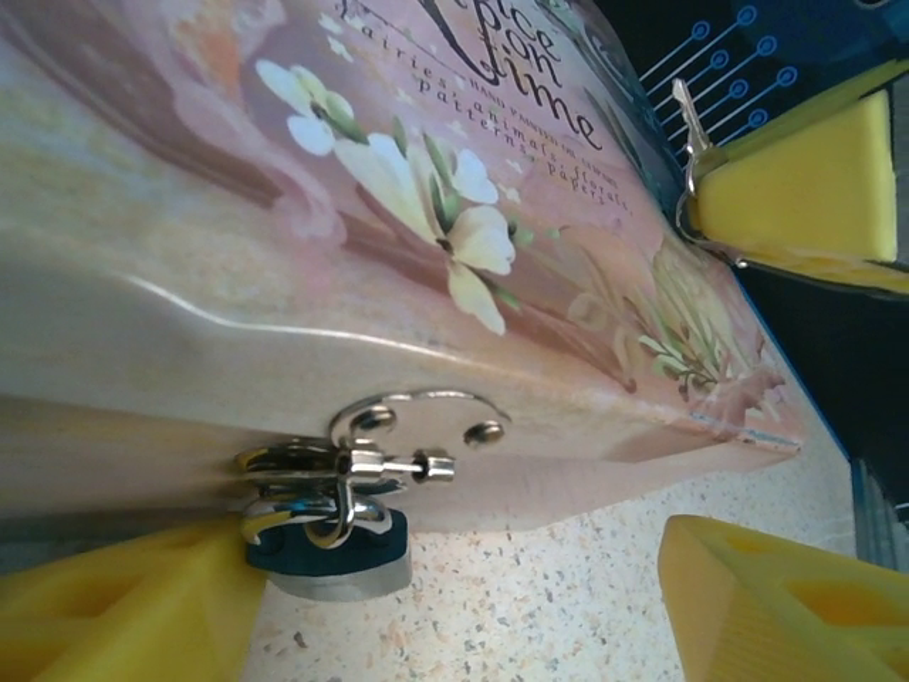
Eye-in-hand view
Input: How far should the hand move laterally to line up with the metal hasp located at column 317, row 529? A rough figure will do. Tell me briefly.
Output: 2 cm to the left, more or less.
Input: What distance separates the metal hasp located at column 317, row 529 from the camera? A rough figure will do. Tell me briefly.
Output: Somewhere near 7 cm.
